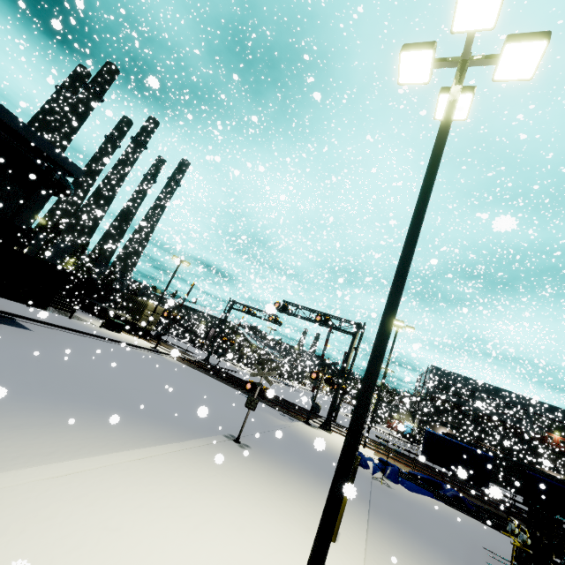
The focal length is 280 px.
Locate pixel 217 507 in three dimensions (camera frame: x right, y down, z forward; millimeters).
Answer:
(-1333, 4617, 5805)

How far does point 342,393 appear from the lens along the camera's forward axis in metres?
21.8

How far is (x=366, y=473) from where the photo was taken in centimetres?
1376

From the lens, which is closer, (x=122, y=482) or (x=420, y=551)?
(x=122, y=482)

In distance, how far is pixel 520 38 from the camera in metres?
4.95

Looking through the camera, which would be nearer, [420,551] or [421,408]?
[420,551]

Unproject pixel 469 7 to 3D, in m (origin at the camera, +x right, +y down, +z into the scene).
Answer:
(3.17, -4.67, 4.80)

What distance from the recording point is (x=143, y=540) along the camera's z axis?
13.7ft

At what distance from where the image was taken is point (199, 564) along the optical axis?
13.6 ft

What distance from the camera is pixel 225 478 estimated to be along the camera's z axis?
23.7 feet

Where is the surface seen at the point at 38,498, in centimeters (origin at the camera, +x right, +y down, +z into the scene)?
(-357, 316, 414)

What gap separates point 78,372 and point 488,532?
19520 mm

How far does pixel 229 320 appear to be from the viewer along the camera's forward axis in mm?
67500

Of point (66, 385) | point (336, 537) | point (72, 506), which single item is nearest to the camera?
point (72, 506)

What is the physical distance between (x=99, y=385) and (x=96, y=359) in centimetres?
474

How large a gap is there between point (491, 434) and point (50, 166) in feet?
234

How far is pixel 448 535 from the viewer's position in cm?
1041

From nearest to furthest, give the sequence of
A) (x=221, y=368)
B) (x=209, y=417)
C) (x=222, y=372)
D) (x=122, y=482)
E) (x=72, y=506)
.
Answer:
1. (x=72, y=506)
2. (x=122, y=482)
3. (x=209, y=417)
4. (x=222, y=372)
5. (x=221, y=368)

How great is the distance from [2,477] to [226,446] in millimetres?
6323

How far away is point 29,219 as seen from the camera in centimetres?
1959

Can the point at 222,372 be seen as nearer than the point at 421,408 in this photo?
Yes

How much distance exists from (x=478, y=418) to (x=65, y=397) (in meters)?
64.9

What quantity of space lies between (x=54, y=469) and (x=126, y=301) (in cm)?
3330
